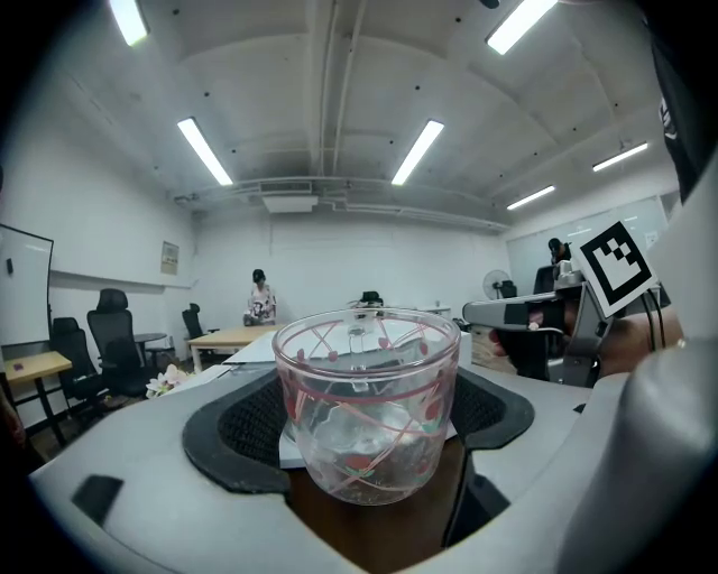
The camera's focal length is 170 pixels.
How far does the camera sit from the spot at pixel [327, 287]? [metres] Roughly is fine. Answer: Estimated at 3.43 metres.
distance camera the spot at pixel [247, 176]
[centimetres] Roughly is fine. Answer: Approximately 261 centimetres.
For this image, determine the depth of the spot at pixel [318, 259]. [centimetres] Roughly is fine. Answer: Its depth is about 343 centimetres.
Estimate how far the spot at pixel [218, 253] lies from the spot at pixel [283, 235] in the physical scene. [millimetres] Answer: That's roughly 1520 millimetres.
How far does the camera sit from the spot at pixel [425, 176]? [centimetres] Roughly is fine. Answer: I'd say 345 centimetres.
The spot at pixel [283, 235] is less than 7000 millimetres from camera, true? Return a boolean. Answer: true
